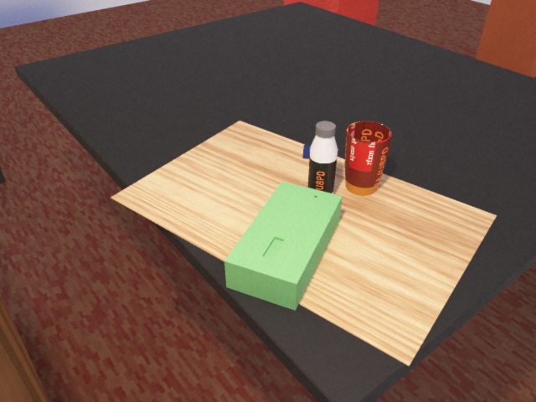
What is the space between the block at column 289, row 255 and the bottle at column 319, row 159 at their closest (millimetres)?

29 mm

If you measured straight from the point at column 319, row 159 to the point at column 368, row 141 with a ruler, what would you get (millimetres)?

121 mm

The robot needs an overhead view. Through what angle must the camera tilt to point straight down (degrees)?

52 degrees

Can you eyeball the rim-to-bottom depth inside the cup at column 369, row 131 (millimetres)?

104 mm

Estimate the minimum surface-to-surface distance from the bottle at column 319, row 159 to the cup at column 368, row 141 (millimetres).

22 mm

